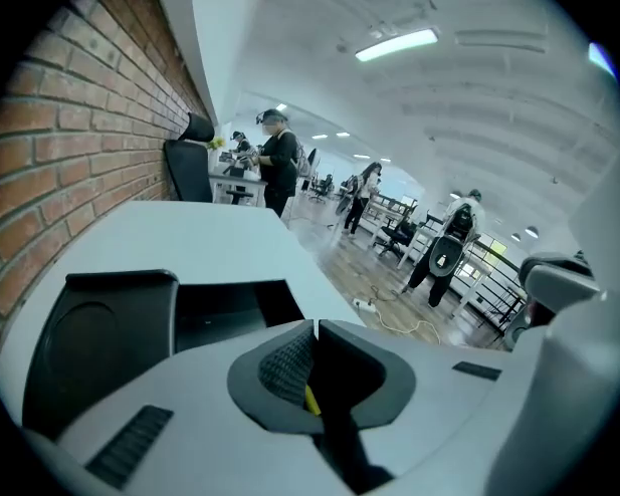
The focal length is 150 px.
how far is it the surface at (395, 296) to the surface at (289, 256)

I'd say 1.83 metres.

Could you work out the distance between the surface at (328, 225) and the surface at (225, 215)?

I'd say 3.08 metres.

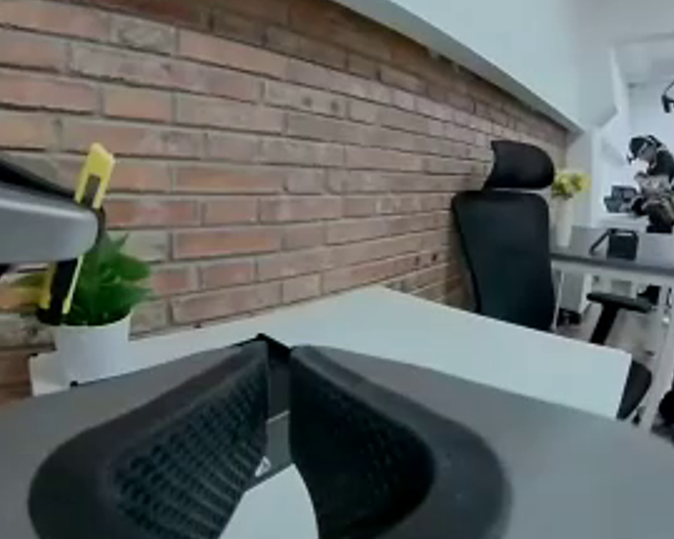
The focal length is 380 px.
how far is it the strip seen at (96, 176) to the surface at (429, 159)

I'd say 1.16 metres.

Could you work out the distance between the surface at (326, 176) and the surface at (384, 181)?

I'd say 0.23 metres.

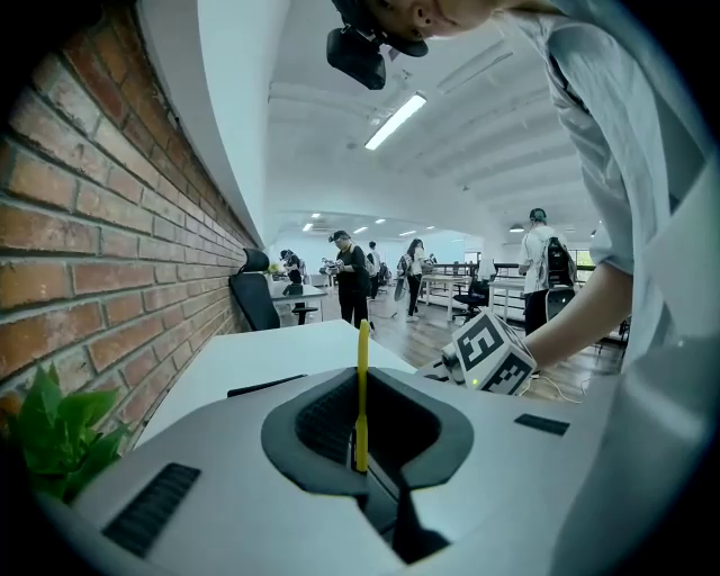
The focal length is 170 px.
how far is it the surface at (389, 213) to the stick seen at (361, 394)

I'd say 4.11 metres.

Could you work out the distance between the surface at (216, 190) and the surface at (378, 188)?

I'd say 3.52 metres.

